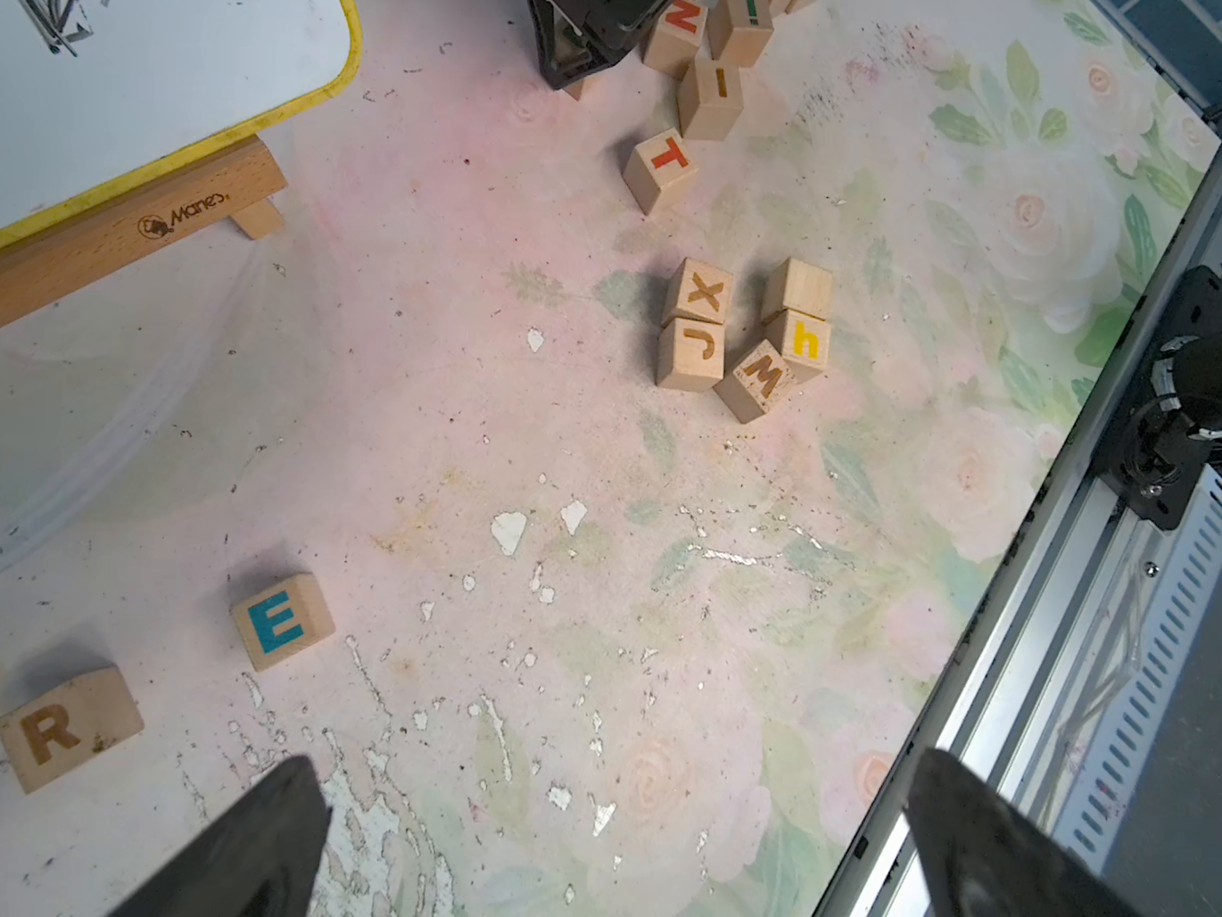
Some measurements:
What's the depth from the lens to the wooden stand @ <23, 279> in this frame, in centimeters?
23.6 cm
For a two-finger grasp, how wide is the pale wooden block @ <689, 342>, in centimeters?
3.5 cm
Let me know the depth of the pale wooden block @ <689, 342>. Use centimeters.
32.5 cm
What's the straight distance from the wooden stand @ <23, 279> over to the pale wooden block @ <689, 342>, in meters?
0.288 m
